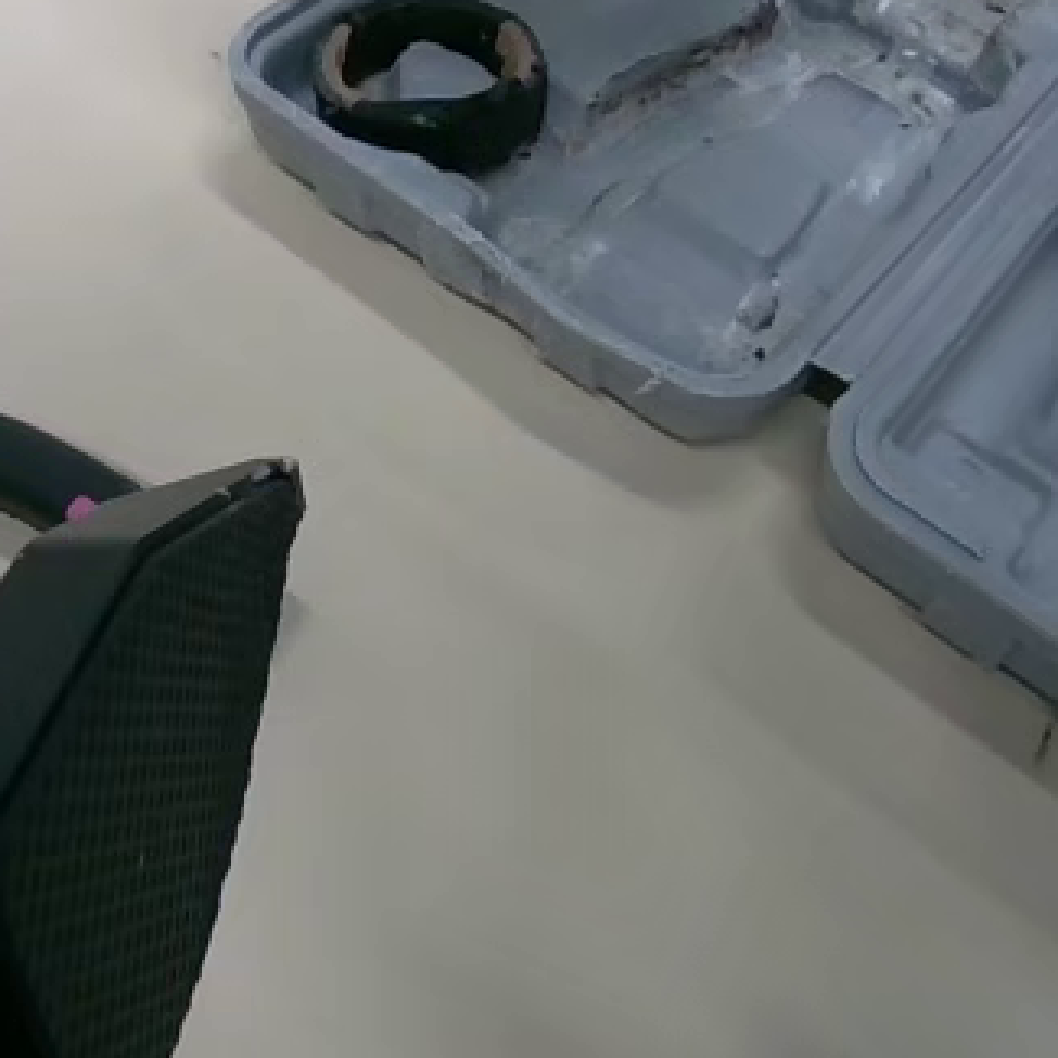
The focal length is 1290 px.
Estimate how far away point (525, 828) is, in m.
0.176
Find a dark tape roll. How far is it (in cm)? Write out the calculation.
Pixel: (463, 135)
Endpoints: (324, 41), (544, 112)
Size in pixels = √((544 − 324)² + (112 − 41)²) = 231 px
Real size ≈ 4.3 cm
Distance from the camera = focal length × real size / size in pixels = 1290 × 4.3 / 231 = 24.0 cm
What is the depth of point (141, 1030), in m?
0.072
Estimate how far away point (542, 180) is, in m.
0.234
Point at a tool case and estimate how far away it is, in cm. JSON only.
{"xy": [929, 135], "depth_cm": 25.5}
